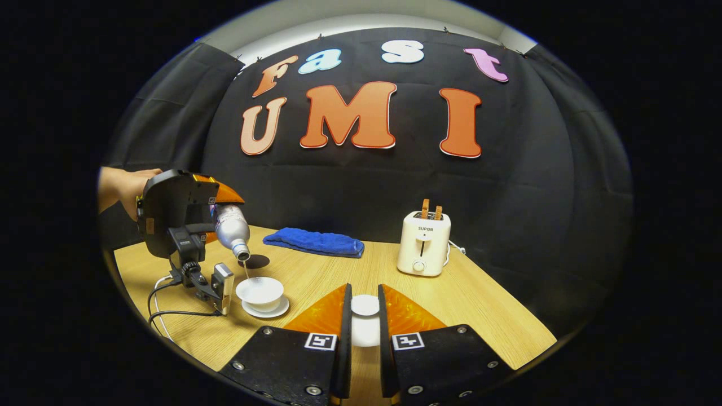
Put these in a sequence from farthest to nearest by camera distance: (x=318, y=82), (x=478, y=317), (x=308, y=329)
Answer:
(x=318, y=82), (x=478, y=317), (x=308, y=329)

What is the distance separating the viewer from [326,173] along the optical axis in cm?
67.0

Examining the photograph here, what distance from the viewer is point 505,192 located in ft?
1.54

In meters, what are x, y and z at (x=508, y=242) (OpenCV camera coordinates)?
(0.540, 0.145, 0.492)

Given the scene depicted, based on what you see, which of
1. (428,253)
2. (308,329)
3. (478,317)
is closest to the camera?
(308,329)

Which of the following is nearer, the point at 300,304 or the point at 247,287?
the point at 247,287

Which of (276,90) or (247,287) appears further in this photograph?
(276,90)

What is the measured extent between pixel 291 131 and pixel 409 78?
1.803 feet

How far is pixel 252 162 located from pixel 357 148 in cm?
55.5

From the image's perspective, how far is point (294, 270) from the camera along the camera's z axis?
0.44 metres

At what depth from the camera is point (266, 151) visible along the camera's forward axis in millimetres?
727

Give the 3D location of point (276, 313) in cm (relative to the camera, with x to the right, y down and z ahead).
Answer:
(-14.0, 19.5, 21.9)

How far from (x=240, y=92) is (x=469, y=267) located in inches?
63.00

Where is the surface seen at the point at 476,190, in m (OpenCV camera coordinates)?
(0.383, -0.065, 0.513)

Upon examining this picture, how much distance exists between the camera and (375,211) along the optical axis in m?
0.66

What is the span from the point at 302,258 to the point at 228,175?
77.5 centimetres

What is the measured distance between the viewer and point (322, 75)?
59.3 centimetres

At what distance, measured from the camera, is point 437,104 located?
1.590ft

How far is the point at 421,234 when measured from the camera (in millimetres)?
392

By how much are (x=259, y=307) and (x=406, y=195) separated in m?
0.56

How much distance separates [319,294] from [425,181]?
49.1 centimetres

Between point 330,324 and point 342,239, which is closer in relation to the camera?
point 330,324

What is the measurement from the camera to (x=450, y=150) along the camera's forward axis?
20.08 inches
